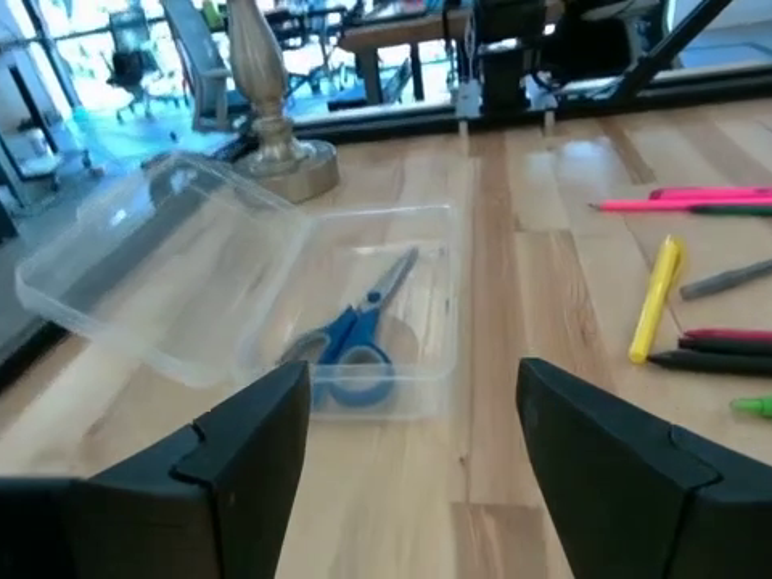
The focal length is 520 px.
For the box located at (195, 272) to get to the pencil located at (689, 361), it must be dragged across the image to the right.
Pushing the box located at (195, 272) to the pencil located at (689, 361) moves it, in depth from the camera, closer
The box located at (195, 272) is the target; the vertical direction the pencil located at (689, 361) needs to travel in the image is up.
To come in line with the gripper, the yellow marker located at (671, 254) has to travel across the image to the left.
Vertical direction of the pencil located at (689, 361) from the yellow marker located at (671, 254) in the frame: down
